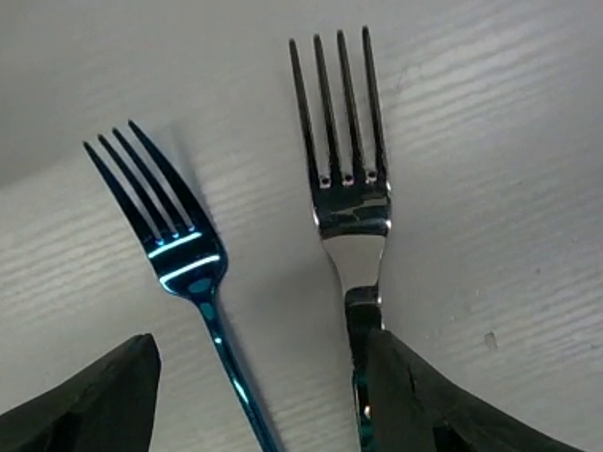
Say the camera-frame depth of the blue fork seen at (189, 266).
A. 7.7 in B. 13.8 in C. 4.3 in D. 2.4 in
A
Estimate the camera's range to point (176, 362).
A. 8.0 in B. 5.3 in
A
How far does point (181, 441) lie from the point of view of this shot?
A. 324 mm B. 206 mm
B
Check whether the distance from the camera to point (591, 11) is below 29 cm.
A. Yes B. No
A
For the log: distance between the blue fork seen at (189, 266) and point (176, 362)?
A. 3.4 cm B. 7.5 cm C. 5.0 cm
A
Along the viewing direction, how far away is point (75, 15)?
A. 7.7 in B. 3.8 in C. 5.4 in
A
